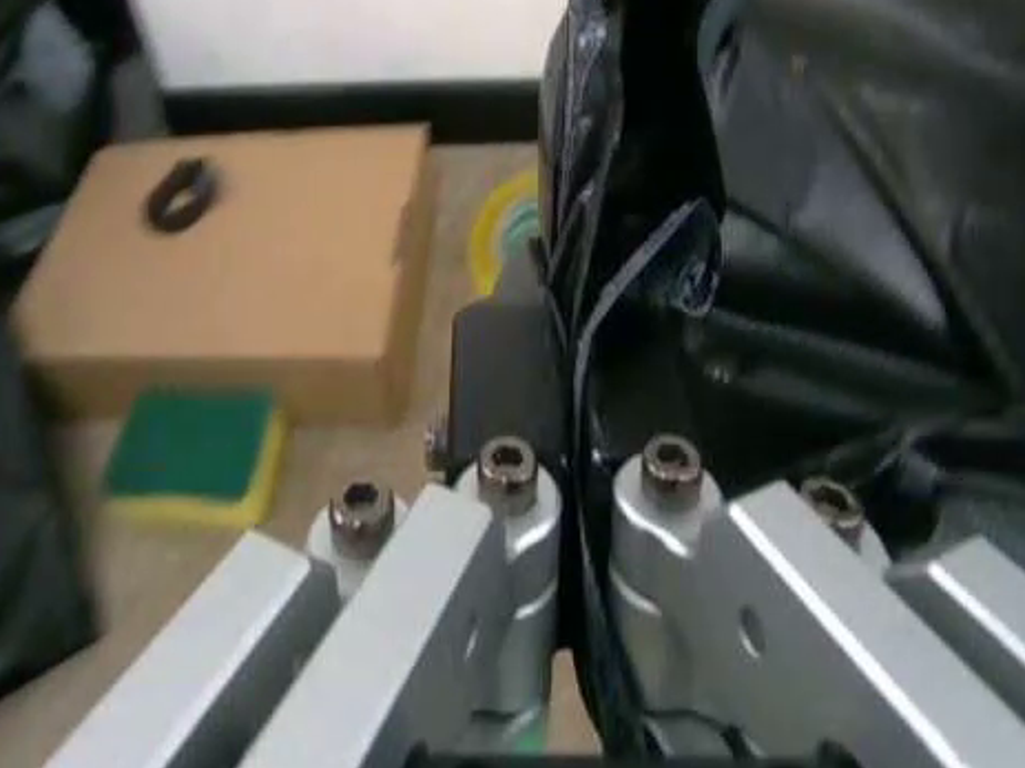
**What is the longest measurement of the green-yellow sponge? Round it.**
Approximately 11 cm.

